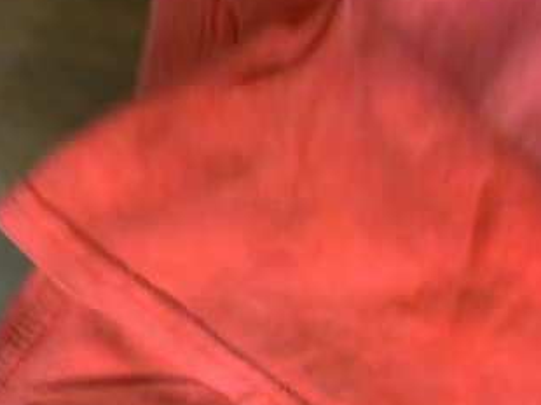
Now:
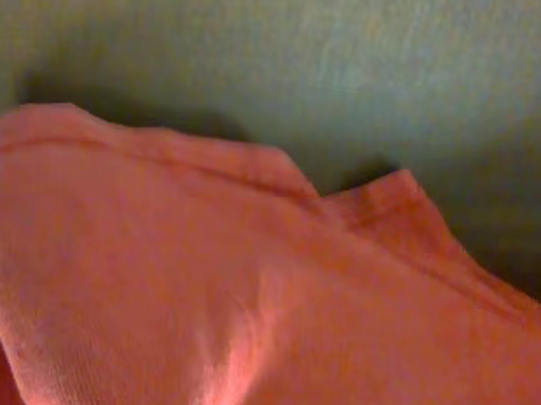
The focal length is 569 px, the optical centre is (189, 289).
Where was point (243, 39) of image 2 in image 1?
out of view
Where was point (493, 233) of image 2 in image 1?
out of view
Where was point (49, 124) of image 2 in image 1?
out of view
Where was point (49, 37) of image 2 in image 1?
out of view
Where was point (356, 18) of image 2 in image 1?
out of view
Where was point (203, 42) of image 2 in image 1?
out of view
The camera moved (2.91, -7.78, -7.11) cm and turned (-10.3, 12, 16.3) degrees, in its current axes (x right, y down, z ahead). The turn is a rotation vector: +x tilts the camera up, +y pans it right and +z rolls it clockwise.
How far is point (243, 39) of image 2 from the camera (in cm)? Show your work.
Match in image 1: out of view, so can't triangulate
Estimated depth ≈ 19.8 cm
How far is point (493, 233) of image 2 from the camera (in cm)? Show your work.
Match in image 1: out of view, so can't triangulate
Estimated depth ≈ 26.4 cm
